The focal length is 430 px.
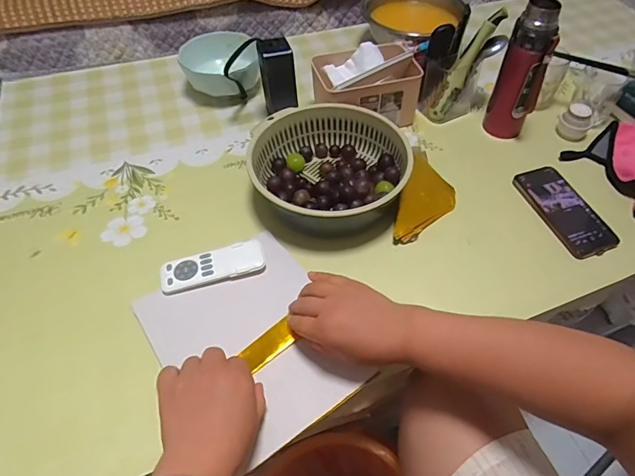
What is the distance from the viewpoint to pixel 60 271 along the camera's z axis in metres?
0.589

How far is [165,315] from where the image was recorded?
0.521 m

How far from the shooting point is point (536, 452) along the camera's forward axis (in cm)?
43.5

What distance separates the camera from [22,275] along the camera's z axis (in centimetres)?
58.4

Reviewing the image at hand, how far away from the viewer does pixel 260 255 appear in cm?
56.9

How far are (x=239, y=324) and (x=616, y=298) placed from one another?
2.550 ft

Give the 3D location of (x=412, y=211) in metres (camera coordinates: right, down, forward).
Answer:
(0.137, -0.038, 0.592)

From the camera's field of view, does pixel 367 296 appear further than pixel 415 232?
No

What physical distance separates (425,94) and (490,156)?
0.525ft

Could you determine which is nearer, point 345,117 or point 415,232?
point 415,232

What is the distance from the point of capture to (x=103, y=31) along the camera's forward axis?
1228mm

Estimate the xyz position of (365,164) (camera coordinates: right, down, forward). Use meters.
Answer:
(0.076, -0.115, 0.659)

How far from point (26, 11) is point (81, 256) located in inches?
38.92

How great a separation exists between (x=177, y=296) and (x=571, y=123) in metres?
0.675

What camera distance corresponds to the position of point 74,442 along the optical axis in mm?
477

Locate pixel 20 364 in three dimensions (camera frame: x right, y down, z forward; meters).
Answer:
(-0.326, 0.141, 0.518)

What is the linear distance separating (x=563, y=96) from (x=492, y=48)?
0.683 feet

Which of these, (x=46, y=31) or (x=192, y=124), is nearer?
(x=192, y=124)

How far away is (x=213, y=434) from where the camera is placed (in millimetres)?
364

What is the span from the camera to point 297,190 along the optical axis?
24.54 inches

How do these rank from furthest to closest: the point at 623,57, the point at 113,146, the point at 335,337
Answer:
the point at 623,57 → the point at 113,146 → the point at 335,337

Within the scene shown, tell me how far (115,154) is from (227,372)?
484 mm

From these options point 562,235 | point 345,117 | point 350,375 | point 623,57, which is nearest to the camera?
point 350,375
